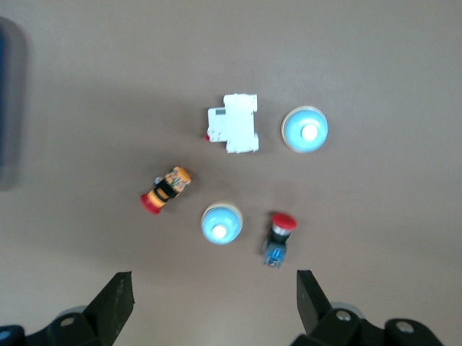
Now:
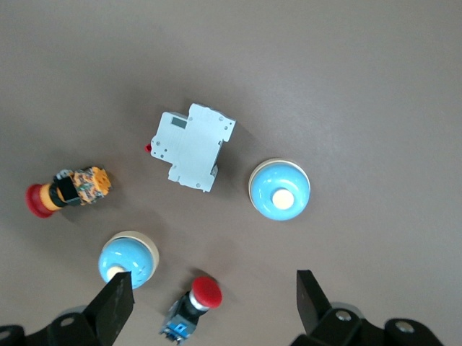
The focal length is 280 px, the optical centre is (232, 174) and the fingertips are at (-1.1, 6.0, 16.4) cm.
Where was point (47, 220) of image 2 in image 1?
[159, 214]
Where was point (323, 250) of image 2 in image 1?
[354, 162]
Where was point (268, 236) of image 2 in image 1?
[310, 167]
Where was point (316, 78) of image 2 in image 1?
[298, 42]
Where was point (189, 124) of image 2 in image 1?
[227, 110]
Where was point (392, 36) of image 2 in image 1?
out of view
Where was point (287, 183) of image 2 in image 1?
[308, 122]
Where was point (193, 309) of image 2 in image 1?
[279, 237]
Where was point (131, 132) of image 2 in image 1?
[190, 133]
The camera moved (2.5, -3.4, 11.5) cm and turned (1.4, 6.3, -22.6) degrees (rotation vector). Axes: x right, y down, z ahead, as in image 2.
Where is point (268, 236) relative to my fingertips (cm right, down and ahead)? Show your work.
Same point in image 1: (310, 167)
Lens distortion: small
Corrected for the turn = (310, 167) rotated by (-1.4, -6.3, 22.6) degrees = (274, 198)
Parallax in y = 198 − 236 = -38 px
Pixels from centre = 198 − 174 = 24 px
Depth = (focal length × move down − pixels from centre × move ahead) ÷ parallax = (280 × (-3.4) − 24 × 11.5) ÷ (-38) = (-952 − 276) ÷ (-38) = -1228 ÷ (-38) = 32.3 cm
Right of the camera = (x − centre x) × depth ÷ focal length = (268 − 232) × 32.3 ÷ 280 = 4.2 cm
Down from the camera = (y − centre y) × depth ÷ focal length = (236 − 174) × 32.3 ÷ 280 = 7.2 cm
Offset = (right, down, depth) − fingertips = (4.2, 7.2, 32.3) − (-1.1, 6.0, 16.4) = (5.3, 1.2, 15.9) cm
Is that point where the fingertips would close? no
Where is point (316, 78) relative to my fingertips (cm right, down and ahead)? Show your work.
Same point in image 1: (298, 42)
Lens distortion: small
Corrected for the turn = (298, 42) rotated by (-1.4, -6.3, 22.6) degrees = (309, 82)
Parallax in x = 309 − 316 = -7 px, too small to triangulate
Depth ≈ 27.5 cm
Right of the camera = (x − centre x) × depth ÷ focal length = (316 − 232) × 27.5 ÷ 280 = 8.2 cm
Down from the camera = (y − centre y) × depth ÷ focal length = (78 − 174) × 27.5 ÷ 280 = -9.4 cm
Offset = (right, down, depth) − fingertips = (8.2, -9.4, 27.5) − (-1.1, 6.0, 16.4) = (9.3, -15.4, 11.1) cm
Is that point where the fingertips would close? no
